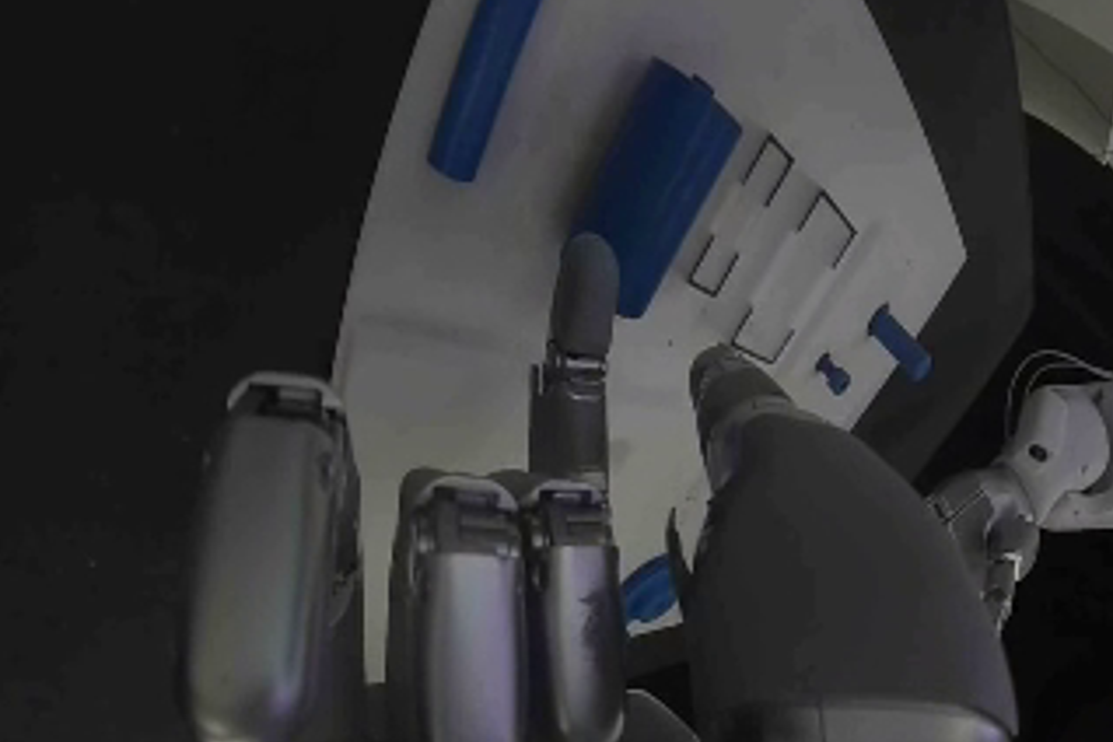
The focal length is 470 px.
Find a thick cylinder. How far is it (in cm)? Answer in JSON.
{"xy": [663, 145], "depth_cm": 12.0}
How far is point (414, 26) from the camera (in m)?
0.099
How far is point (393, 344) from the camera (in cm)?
13.6
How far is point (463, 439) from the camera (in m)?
0.169
